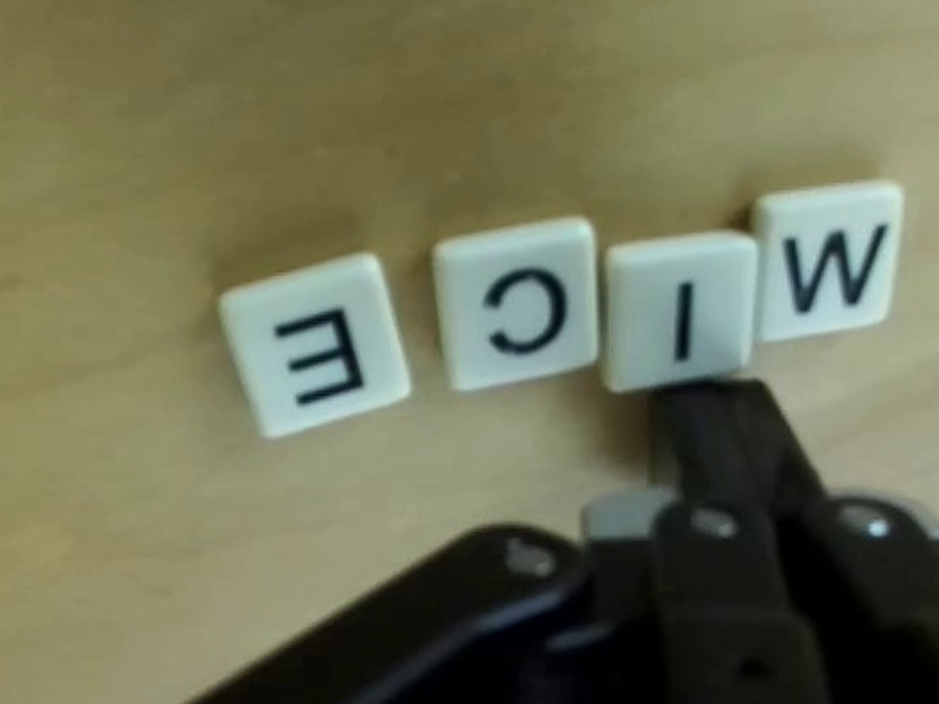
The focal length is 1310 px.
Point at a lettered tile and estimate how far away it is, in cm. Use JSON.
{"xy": [310, 317], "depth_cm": 14.6}
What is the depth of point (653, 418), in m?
0.167
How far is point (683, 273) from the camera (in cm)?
15.5
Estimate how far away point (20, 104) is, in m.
0.130
